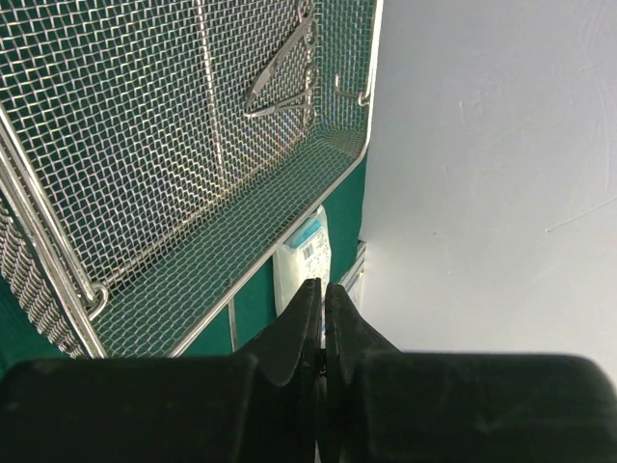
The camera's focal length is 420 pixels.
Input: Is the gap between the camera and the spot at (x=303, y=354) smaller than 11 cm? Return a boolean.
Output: true
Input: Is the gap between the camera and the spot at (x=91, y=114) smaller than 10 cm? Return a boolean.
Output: false
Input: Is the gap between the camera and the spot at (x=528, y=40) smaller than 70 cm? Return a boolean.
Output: true
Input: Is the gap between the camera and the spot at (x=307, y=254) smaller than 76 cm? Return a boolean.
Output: true
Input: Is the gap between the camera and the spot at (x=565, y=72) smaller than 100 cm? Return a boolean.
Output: true
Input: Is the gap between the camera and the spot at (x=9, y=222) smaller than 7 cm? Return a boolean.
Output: false
